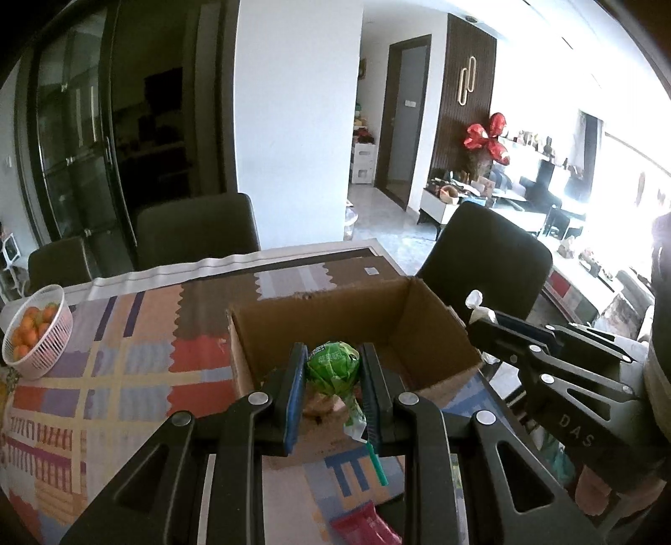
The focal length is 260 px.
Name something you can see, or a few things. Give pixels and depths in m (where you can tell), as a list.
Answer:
- green stick [376,465]
- white slatted basket [45,348]
- green-wrapped lollipop [333,367]: 0.101 m
- open cardboard box [360,330]: 0.351 m
- bright patchwork-patterned cloth [125,369]: 0.323 m

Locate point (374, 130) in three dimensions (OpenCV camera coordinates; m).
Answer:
(0.588, -2.154, 3.099)

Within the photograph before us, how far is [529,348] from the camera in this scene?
10.3 cm

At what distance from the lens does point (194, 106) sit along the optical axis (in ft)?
3.322

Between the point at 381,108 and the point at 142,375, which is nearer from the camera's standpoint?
the point at 142,375

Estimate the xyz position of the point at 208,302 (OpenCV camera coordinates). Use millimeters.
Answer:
(-247, 35, 472)

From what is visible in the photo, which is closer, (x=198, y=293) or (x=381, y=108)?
(x=198, y=293)

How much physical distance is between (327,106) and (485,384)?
4.241ft

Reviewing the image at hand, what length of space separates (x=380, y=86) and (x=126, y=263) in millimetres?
3516

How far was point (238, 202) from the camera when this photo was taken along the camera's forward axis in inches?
26.12

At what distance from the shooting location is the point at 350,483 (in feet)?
0.804

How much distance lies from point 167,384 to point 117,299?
0.301m

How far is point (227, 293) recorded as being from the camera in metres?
0.499

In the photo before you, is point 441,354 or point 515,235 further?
point 515,235

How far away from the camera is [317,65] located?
896 millimetres

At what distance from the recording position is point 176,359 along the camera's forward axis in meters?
0.361

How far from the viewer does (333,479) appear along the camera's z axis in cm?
24.9

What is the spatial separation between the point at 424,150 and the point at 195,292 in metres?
2.514
